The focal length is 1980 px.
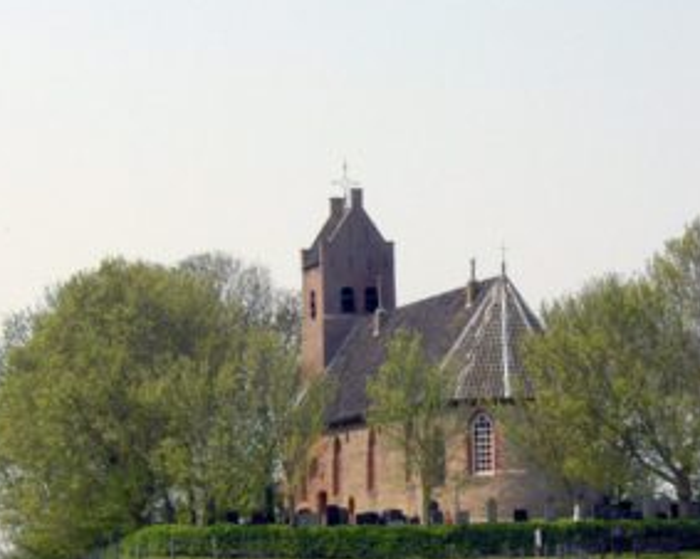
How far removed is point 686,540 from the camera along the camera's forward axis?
78041mm

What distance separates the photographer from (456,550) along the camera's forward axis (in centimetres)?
7781

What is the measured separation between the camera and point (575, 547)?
73.2m

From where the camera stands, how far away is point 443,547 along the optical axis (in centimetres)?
7805

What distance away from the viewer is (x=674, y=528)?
3060 inches

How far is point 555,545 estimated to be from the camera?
75655mm
